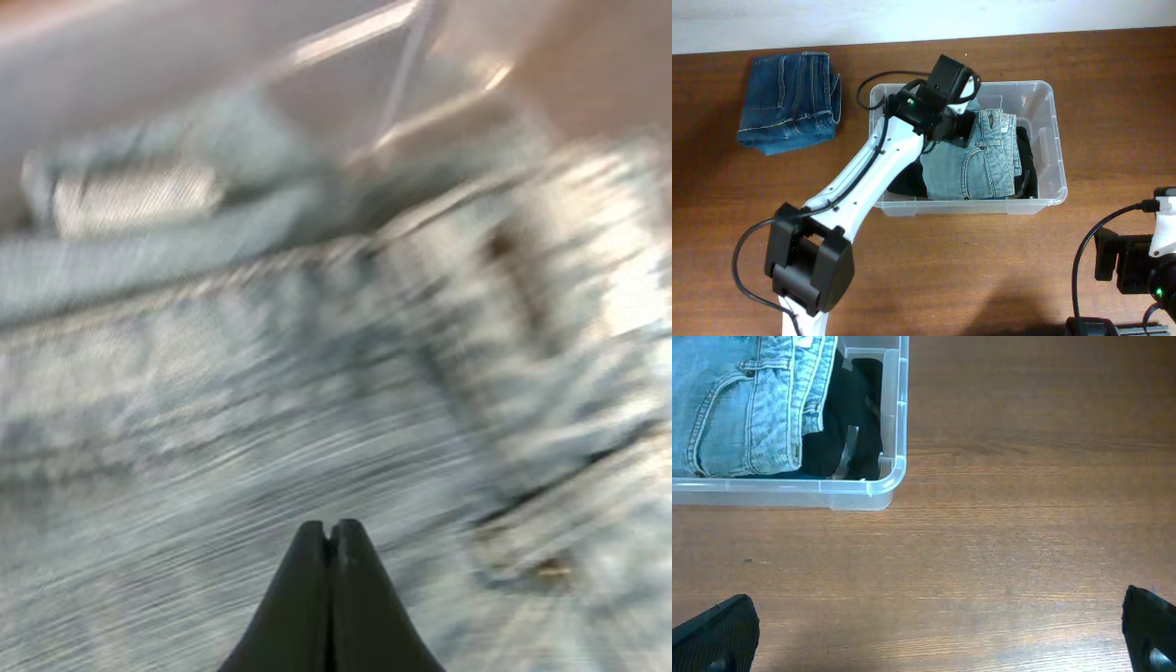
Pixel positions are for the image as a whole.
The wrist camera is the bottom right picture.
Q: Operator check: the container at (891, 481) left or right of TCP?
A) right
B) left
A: B
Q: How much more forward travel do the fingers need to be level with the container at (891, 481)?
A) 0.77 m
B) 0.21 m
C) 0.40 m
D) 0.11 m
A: B
